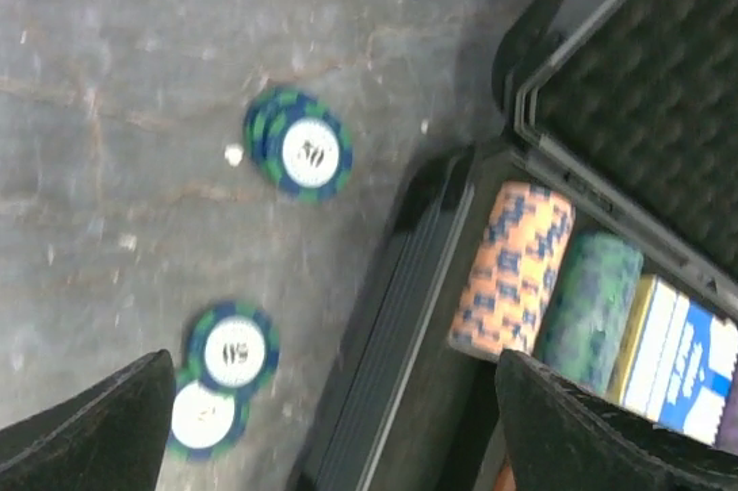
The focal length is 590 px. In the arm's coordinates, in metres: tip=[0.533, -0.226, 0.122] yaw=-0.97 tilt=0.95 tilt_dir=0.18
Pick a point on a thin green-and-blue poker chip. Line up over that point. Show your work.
Thin green-and-blue poker chip: at (234, 342)
Going straight down, the gripper lands at: (215, 326)
Offset right in the picture ≈ 0.008 m
Offset up in the picture ≈ -0.008 m
Picture right, in the arm's axes = (cos(yaw), sin(yaw)) = (cos(-0.97), sin(-0.97)) = (0.565, -0.825)
Picture up, in the arm's axes = (-sin(yaw), cos(yaw)) = (0.825, 0.565)
Move = offset right × picture right + offset up × picture up = 0.008 × (0.565, -0.825) + (-0.008) × (0.825, 0.565) = (-0.002, -0.011) m
Target = tip + move = (0.533, -0.226) + (-0.002, -0.011) = (0.531, -0.237) m
Length of the move = √((-0.002)² + (-0.011)²) = 0.011 m
Lined up before moving (within 0.02 m)? 0.011 < 0.02, so yes
